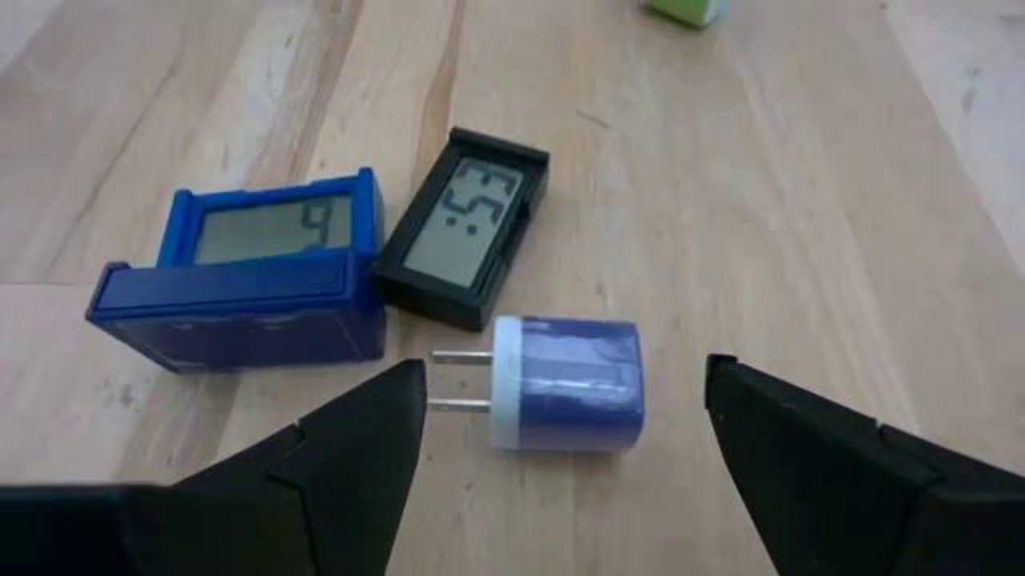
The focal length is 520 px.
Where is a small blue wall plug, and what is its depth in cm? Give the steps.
Position in the image: (569, 381)
Endpoints: (537, 317), (537, 450)
Apparent size = 450 - 317 = 133 px
Actual size ≈ 3.1 cm
Depth = focal length * actual size / apparent size = 520 * 3.1 / 133 = 12.1 cm
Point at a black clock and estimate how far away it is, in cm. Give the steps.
Position in the image: (465, 215)
Endpoints: (412, 203), (516, 248)
Apparent size = sqrt((516 - 412)^2 + (248 - 203)^2) = 113 px
Actual size ≈ 3.5 cm
Depth = focal length * actual size / apparent size = 520 * 3.5 / 113 = 16.1 cm
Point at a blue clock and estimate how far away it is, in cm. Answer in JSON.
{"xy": [244, 288], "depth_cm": 12.1}
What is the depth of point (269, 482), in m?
0.058
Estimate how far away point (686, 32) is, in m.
0.222
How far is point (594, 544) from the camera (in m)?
0.123
